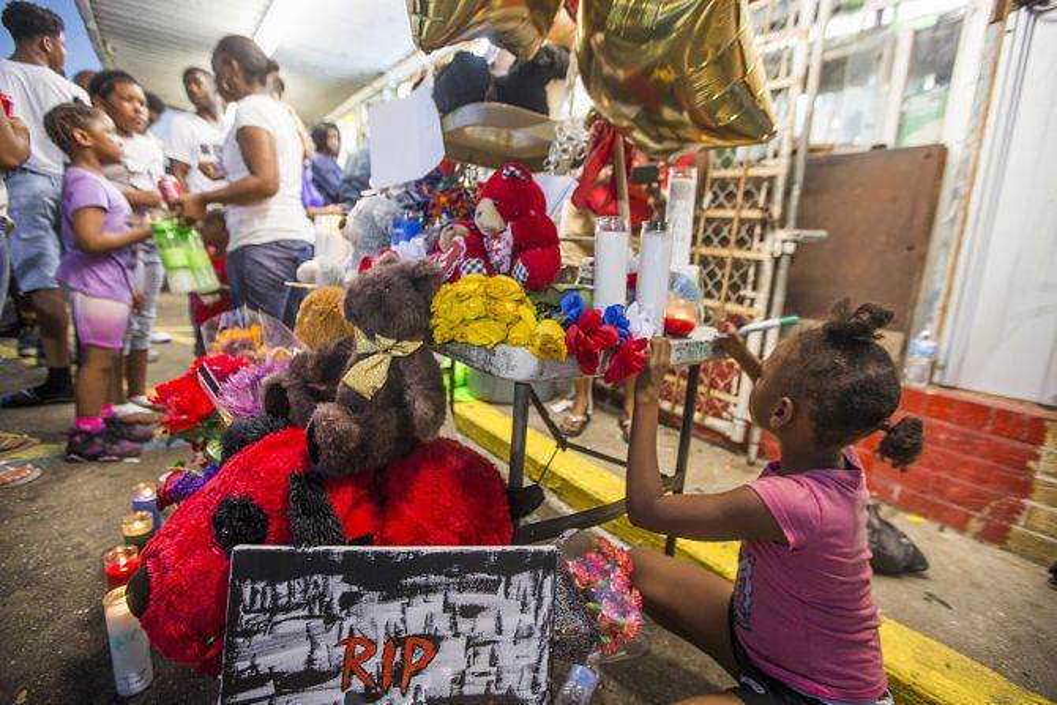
range the plastic flower bunch @ (493, 316) to the dark brown teddy bear @ (385, 365): 7.6 inches
distance from camera to the stuffed ladybug toy @ (327, 480): 36.9 inches
deeper object, the flower wrapped in plastic @ (605, 589) vs the dark brown teddy bear @ (385, 365): the flower wrapped in plastic
range to the plastic flower bunch @ (493, 316): 38.0 inches
point (783, 581) depth value: 40.7 inches
d_depth(point (593, 141), the stuffed animal with bow @ (505, 234)): 12.2 inches
